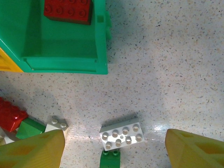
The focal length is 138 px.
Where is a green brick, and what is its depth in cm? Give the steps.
Pixel: (110, 159)
Endpoints: (100, 158), (120, 158)
Size in pixels = 120 − 100 = 20 px
Actual size ≈ 3.2 cm
Distance = focal length × actual size / size in pixels = 138 × 3.2 / 20 = 22.1 cm
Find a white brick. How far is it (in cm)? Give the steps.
Pixel: (122, 135)
Endpoints: (101, 140), (141, 129)
Size in pixels = √((141 − 101)² + (140 − 129)²) = 41 px
Actual size ≈ 6.2 cm
Distance = focal length × actual size / size in pixels = 138 × 6.2 / 41 = 20.9 cm
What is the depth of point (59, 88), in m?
0.227
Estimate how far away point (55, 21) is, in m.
0.209
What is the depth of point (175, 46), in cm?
20.2
